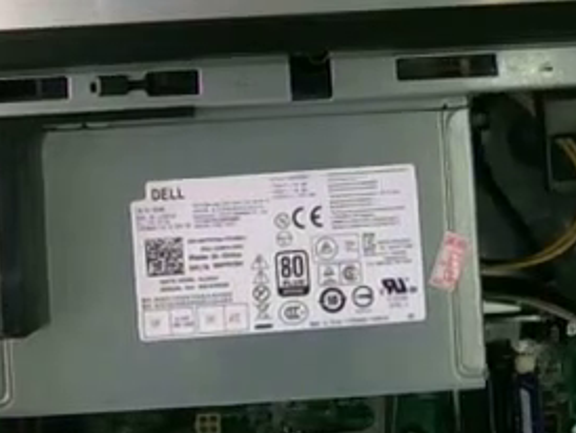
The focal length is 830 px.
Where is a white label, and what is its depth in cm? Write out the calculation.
Pixel: (312, 249)
Edges: (136, 262), (419, 243)
Apparent size = √((419 - 136)² + (262 - 243)²) = 284 px
Actual size ≈ 7.7 cm
Depth = focal length · actual size / apparent size = 830 · 7.7 / 284 = 22.5 cm
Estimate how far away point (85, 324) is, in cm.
22.2
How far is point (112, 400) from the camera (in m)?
0.222
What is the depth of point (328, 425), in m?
0.359
